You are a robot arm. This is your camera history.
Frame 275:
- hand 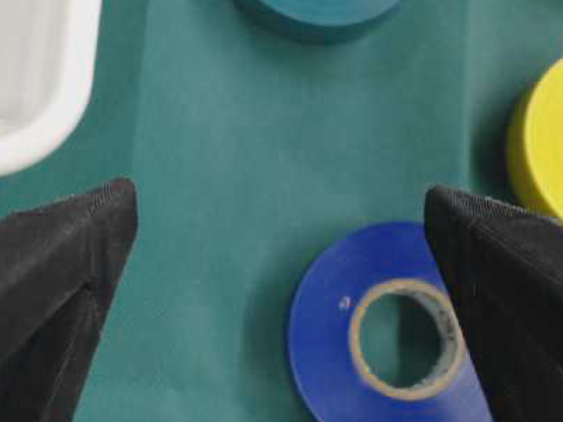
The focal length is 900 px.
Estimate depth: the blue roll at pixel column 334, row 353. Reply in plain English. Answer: Looking through the camera, the blue roll at pixel column 334, row 353 is about 279 millimetres away.
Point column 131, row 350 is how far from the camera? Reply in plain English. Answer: In this image, the depth of point column 131, row 350 is roughly 287 millimetres.
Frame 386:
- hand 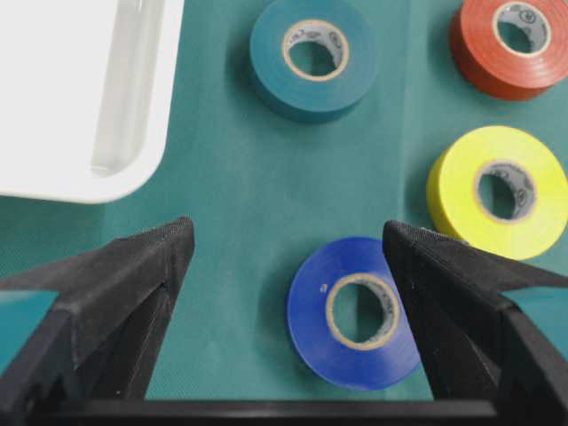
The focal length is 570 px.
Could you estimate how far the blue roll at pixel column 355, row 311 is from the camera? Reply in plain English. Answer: Along the camera's viewing axis, the blue roll at pixel column 355, row 311 is 294 millimetres out.
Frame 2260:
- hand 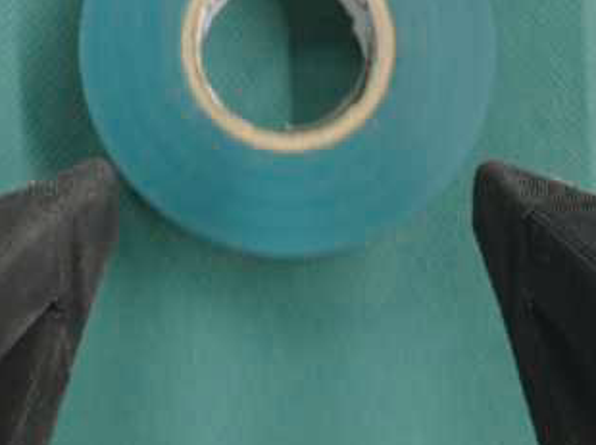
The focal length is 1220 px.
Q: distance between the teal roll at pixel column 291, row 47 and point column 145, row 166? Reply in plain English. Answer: Between the teal roll at pixel column 291, row 47 and point column 145, row 166, the distance is 40 millimetres.
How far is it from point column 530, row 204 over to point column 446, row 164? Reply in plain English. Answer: Straight-line distance, point column 530, row 204 to point column 446, row 164: 69 millimetres.
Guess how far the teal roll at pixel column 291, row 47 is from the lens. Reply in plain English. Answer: From where the picture was taken, the teal roll at pixel column 291, row 47 is about 228 millimetres away.
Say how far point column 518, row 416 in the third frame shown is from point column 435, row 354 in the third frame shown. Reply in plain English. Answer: Point column 435, row 354 in the third frame shown lies at a distance from point column 518, row 416 in the third frame shown of about 19 millimetres.
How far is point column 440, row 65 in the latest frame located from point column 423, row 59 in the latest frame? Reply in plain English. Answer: Between point column 440, row 65 in the latest frame and point column 423, row 59 in the latest frame, the distance is 3 millimetres.
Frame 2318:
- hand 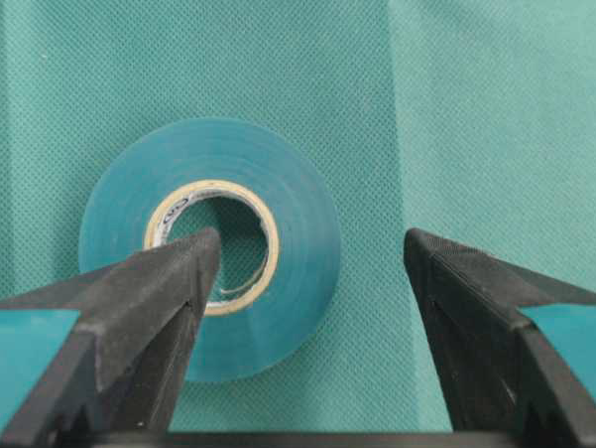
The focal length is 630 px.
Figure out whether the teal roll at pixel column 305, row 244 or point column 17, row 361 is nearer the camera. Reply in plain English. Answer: Of the two, point column 17, row 361 and the teal roll at pixel column 305, row 244, the one nearest the camera is point column 17, row 361.
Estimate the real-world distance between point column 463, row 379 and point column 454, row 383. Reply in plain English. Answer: The vector from point column 463, row 379 to point column 454, row 383 has a length of 2 millimetres.
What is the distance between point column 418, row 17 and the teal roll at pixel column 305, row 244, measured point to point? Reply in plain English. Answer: The actual distance between point column 418, row 17 and the teal roll at pixel column 305, row 244 is close to 83 millimetres.
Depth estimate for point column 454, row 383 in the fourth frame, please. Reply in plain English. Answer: Relative to the camera, point column 454, row 383 in the fourth frame sits at a depth of 131 millimetres.
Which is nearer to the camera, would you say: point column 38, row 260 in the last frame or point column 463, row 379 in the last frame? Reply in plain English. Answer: Out of point column 38, row 260 in the last frame and point column 463, row 379 in the last frame, closest to the camera is point column 463, row 379 in the last frame.
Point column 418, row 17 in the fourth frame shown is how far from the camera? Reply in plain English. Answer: Point column 418, row 17 in the fourth frame shown appears at a camera distance of 199 millimetres.
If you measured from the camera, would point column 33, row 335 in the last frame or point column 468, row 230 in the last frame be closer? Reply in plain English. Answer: Weighing point column 33, row 335 in the last frame against point column 468, row 230 in the last frame for camera distance, the nearer is point column 33, row 335 in the last frame.
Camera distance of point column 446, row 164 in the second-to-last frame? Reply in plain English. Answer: The distance between the camera and point column 446, row 164 in the second-to-last frame comes out to 211 millimetres.
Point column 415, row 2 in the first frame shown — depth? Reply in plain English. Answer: The distance between the lens and point column 415, row 2 in the first frame shown is 325 millimetres.
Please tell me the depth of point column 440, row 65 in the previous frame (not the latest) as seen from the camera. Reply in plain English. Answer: The distance between the camera and point column 440, row 65 in the previous frame (not the latest) comes out to 212 millimetres.
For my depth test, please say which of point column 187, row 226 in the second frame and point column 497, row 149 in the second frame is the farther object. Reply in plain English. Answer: Looking at point column 187, row 226 in the second frame and point column 497, row 149 in the second frame, the one further back is point column 497, row 149 in the second frame.
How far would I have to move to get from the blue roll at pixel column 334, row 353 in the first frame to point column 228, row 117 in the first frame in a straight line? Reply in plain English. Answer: The estimated distance from point column 228, row 117 in the first frame to the blue roll at pixel column 334, row 353 in the first frame is 88 millimetres.
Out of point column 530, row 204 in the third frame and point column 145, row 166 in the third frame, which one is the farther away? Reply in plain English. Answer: Seen from the camera, of point column 530, row 204 in the third frame and point column 145, row 166 in the third frame the further one is point column 145, row 166 in the third frame.
